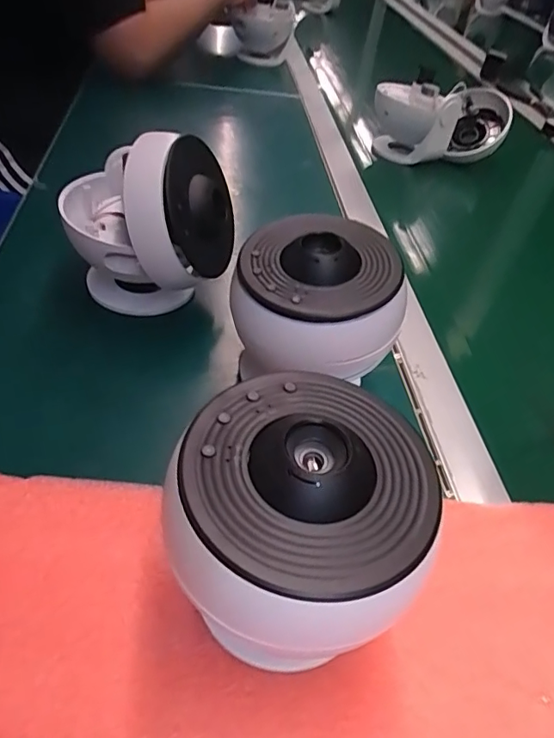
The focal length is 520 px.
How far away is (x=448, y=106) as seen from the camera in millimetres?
671

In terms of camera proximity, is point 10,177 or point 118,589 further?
point 10,177

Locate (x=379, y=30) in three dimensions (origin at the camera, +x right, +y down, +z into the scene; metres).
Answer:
(0.359, -1.183, 1.819)

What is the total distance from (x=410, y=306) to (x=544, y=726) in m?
0.299

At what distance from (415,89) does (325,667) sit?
2.291 ft

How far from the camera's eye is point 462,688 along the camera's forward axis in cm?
25.3

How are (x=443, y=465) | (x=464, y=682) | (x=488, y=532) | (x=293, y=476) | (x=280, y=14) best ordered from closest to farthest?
(x=293, y=476), (x=464, y=682), (x=488, y=532), (x=443, y=465), (x=280, y=14)

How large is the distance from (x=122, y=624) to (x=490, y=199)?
1.080m

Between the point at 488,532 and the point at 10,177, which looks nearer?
the point at 488,532

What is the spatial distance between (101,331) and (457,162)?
576 millimetres

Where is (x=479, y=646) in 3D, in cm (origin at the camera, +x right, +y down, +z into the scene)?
(10.4, 14.3, 26.8)

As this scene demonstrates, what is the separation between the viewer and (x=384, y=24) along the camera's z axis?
179.9 cm

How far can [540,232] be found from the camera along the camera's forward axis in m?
1.087

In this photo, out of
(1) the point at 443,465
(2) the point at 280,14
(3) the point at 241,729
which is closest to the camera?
(3) the point at 241,729

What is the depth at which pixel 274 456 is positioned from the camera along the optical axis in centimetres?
20.3

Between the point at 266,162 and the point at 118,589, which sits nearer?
the point at 118,589

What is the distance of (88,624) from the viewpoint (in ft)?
0.832

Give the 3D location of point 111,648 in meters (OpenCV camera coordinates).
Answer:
(-0.079, 0.132, 0.247)

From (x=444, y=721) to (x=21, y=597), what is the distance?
0.212 meters

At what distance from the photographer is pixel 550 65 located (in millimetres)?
1418

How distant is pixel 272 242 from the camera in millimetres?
339

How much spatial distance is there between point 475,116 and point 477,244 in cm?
43.4

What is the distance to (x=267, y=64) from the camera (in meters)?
0.974
